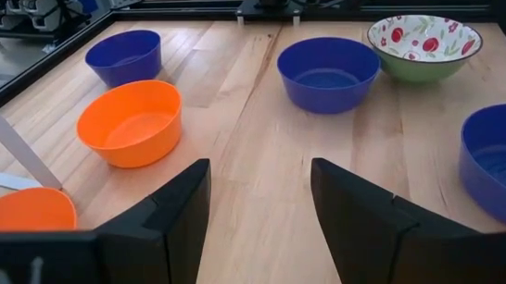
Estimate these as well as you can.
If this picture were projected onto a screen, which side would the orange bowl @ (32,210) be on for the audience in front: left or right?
Left.
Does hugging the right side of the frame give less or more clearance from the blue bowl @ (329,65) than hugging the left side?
Less.
